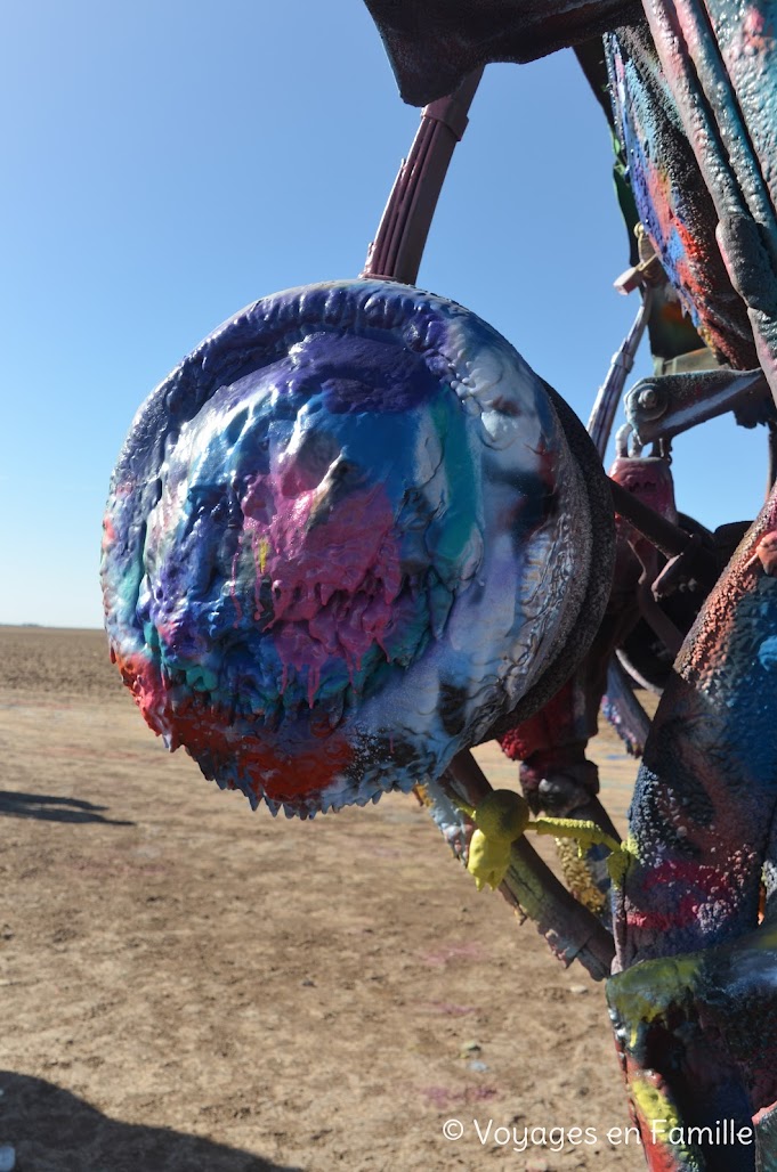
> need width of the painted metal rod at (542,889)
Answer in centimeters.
3.9 cm
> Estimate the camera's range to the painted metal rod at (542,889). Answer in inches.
38.7 in
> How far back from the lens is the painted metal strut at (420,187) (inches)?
40.7 in
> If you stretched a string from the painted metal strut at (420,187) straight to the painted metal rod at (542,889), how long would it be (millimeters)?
553 mm
